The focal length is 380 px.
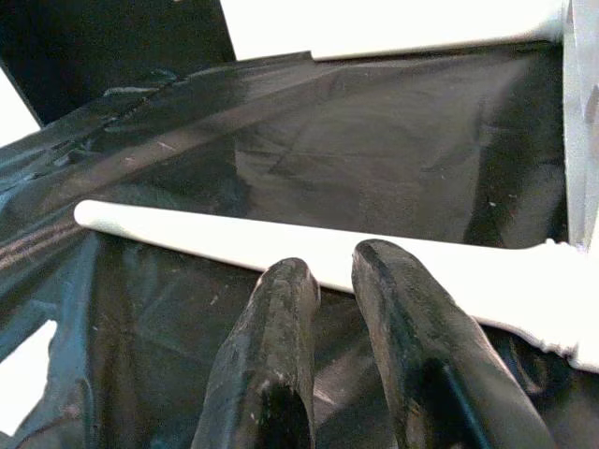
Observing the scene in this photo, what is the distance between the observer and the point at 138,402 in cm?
19.6

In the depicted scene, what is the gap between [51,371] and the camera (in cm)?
21.6

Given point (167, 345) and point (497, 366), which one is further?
point (167, 345)

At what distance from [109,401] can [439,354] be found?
0.199 meters

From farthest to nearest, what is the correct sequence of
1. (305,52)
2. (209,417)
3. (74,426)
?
(305,52) → (74,426) → (209,417)

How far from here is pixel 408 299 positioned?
68 mm

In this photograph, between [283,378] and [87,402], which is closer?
[283,378]

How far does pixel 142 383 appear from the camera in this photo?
0.204 meters

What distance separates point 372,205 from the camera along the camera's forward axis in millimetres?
256

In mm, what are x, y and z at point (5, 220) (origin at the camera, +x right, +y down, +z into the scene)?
(-252, 0, 321)

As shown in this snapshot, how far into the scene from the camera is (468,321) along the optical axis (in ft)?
0.210

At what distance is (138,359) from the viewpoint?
0.704 feet

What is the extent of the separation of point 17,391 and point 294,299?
21.9 centimetres

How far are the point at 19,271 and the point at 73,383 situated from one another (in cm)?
12.4

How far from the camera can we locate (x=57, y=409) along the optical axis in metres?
0.196

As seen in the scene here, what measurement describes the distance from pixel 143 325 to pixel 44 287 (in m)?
0.098

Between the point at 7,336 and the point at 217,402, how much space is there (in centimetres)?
26.1

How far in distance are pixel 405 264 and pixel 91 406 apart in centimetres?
19.5

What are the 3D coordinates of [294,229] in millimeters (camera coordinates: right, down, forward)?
(-3, 5, 205)

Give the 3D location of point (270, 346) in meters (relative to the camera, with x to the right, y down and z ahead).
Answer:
(-0.005, 0.021, 0.063)

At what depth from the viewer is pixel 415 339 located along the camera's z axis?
6.1 cm

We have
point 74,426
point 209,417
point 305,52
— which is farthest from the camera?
point 305,52
